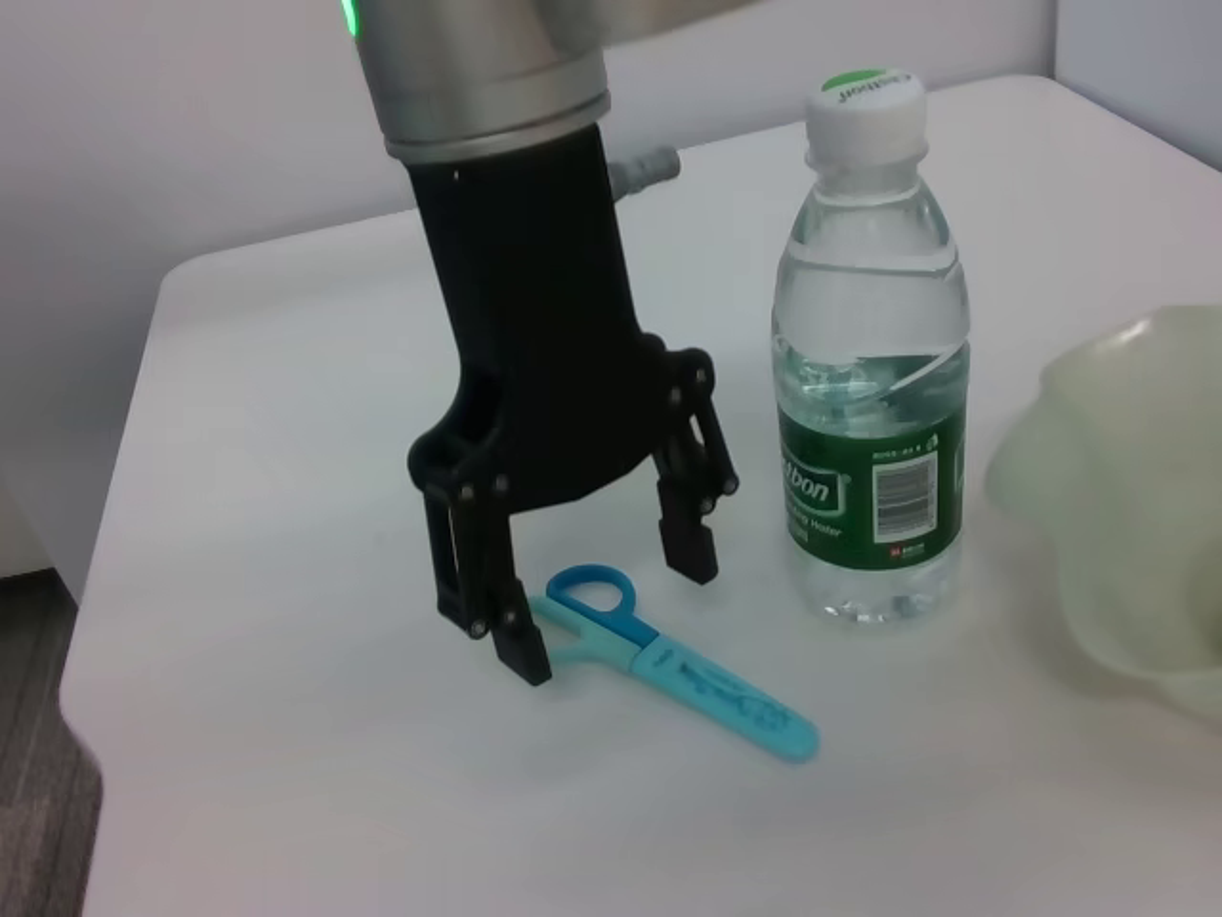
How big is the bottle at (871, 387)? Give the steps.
Actual span: about 17.9 cm
Endpoints: (871, 71), (871, 621)
Span in pixels = 621 - 71 = 550 px
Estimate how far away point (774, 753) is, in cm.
35.8
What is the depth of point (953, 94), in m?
0.791
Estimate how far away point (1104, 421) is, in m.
0.407
